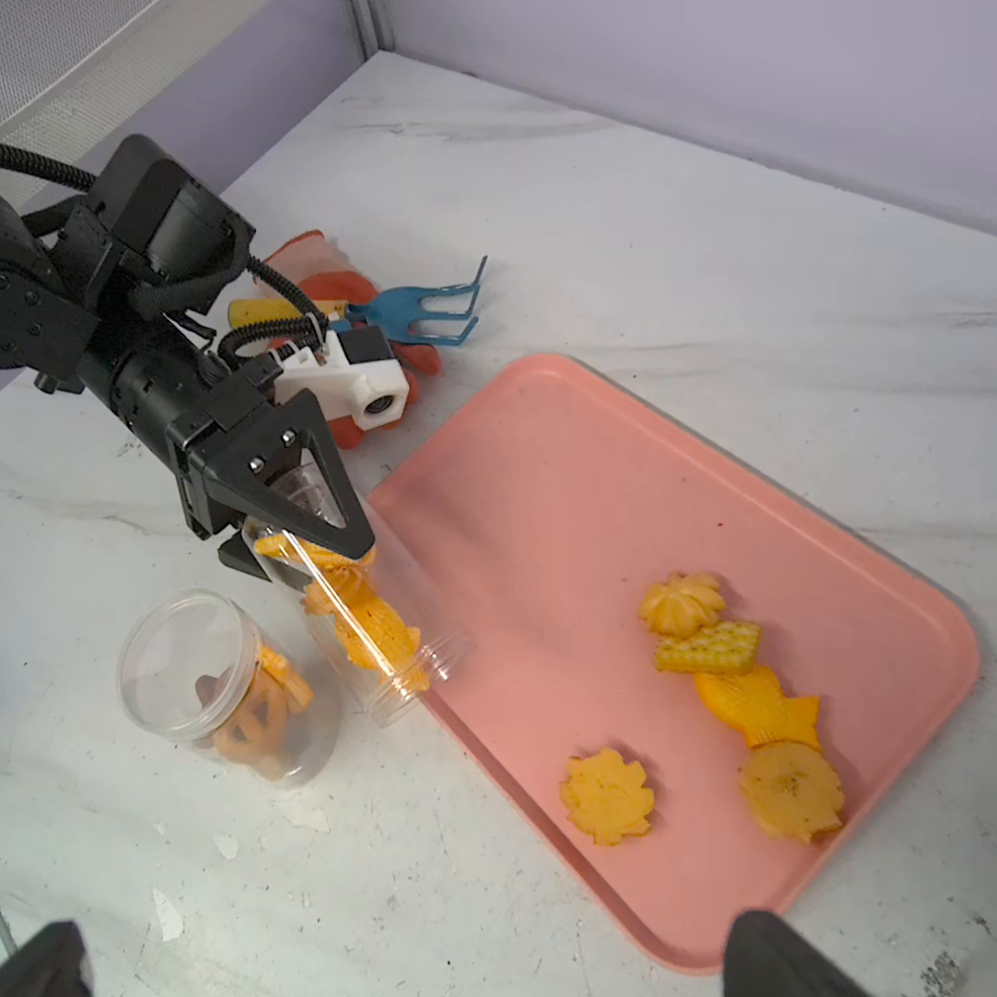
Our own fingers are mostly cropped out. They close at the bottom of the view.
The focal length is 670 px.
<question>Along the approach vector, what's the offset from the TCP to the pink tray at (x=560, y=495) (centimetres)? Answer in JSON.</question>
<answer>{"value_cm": 33.3}</answer>
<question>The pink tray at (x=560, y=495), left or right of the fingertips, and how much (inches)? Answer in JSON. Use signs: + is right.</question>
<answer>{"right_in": 3.8}</answer>
